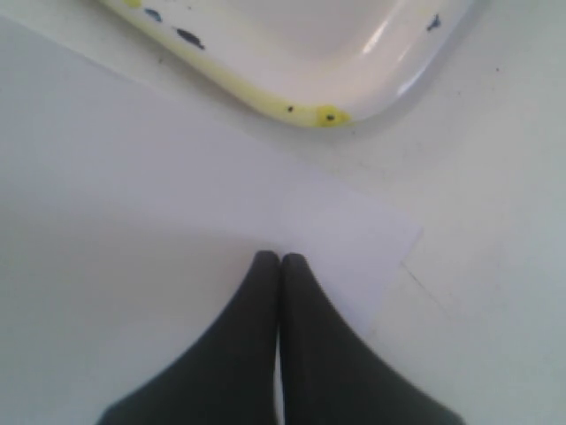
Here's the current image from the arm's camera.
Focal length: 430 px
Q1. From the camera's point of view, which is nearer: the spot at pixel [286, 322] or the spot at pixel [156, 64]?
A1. the spot at pixel [286, 322]

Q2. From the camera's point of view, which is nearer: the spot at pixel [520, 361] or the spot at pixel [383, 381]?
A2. the spot at pixel [383, 381]

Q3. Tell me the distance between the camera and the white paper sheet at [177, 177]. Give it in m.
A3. about 0.131 meters

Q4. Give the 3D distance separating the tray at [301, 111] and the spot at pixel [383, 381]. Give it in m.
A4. about 0.075 meters

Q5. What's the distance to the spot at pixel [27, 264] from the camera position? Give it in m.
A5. about 0.130 meters

